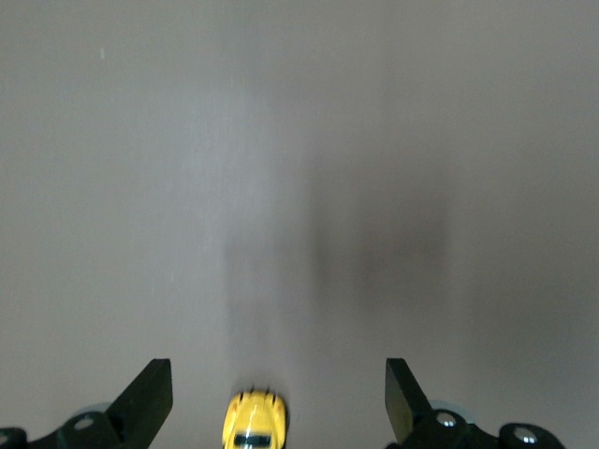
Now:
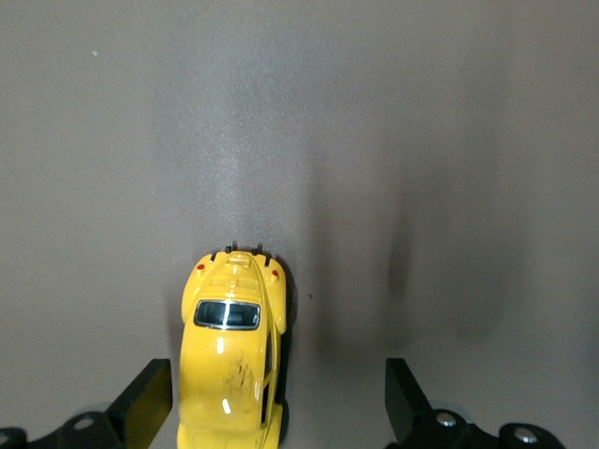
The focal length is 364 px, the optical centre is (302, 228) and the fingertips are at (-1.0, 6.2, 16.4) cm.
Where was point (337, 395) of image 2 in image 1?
out of view
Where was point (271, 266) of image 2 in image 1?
[276, 402]
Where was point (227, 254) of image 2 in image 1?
[250, 395]
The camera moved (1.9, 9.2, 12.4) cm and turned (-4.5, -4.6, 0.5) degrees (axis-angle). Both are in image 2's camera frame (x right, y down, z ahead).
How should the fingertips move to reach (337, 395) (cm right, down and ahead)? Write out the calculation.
In image 1: out of view, so can't triangulate
Estimated depth ≈ 16.8 cm
Right of the camera = (x - centre x) * depth / focal length = (337 - 302) * 16.8 / 364 = 1.6 cm
Down from the camera = (y - centre y) * depth / focal length = (395 - 228) * 16.8 / 364 = 7.7 cm
Offset = (right, down, depth) - fingertips = (1.6, 7.7, 16.8) - (-1.0, 6.2, 16.4) = (2.6, 1.5, 0.4) cm
Would closing now pinch that exact spot? maybe
